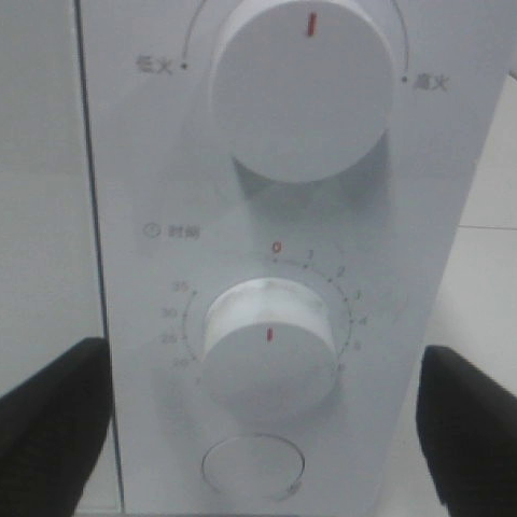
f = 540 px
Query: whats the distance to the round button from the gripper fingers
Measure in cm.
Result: 6.4 centimetres.
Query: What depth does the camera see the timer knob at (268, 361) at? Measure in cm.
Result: 13.2 centimetres.
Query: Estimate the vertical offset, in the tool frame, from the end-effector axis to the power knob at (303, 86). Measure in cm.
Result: 6.3 centimetres up.
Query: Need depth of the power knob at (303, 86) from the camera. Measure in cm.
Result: 9.6 centimetres.
